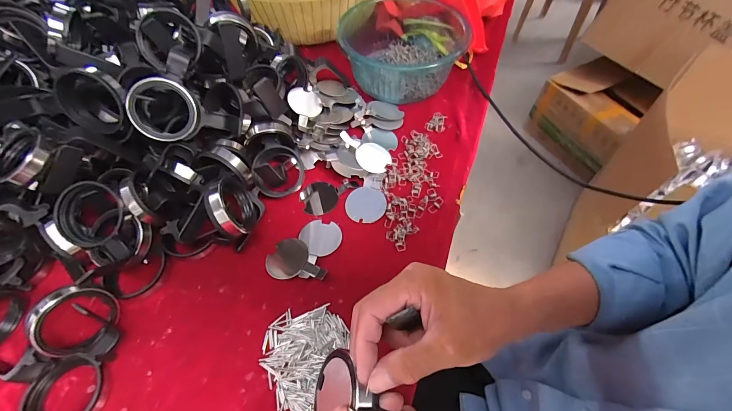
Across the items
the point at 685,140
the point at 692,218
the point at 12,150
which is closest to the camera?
the point at 692,218

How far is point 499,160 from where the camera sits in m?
1.337

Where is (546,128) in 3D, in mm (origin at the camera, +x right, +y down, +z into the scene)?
(729, -311, 1323)

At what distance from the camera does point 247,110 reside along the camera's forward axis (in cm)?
42.4

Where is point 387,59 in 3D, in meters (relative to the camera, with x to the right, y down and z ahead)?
(0.040, -0.273, 0.611)

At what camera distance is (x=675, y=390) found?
0.229 metres

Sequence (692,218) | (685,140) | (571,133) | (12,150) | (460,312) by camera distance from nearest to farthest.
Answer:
1. (460,312)
2. (692,218)
3. (12,150)
4. (685,140)
5. (571,133)

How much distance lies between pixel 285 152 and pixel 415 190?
0.194m

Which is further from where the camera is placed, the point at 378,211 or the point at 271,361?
the point at 378,211

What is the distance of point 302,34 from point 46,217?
48.6cm

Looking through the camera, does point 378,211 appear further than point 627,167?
No

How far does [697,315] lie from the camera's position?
230 mm

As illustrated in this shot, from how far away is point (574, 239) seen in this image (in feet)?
3.658

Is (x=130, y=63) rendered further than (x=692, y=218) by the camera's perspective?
Yes

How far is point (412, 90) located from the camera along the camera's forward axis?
0.571 metres

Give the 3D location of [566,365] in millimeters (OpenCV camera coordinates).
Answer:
(212, 170, 348)

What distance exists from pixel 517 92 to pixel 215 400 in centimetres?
196.0

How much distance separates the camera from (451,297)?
230mm

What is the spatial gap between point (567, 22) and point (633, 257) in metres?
2.462

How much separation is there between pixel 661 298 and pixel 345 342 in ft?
0.972

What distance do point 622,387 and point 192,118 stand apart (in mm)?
522

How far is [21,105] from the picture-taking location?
14.48 inches

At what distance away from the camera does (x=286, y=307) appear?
1.253 ft
